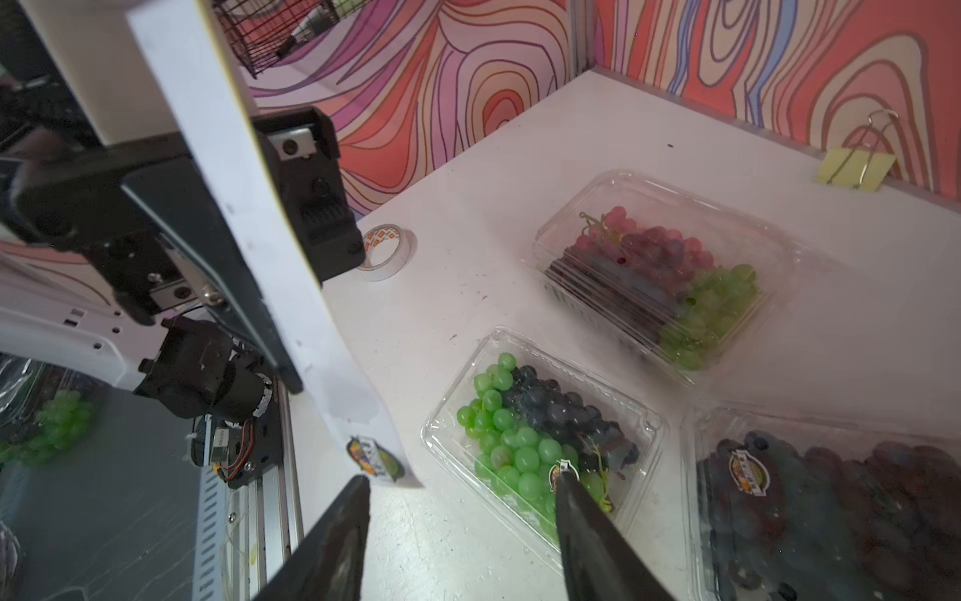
fingertip plane to the sticker seen at (749, 472) (inches) ... 3.3
sideways alignment to the sticker seen at (749, 472) (inches) ... right 7.1
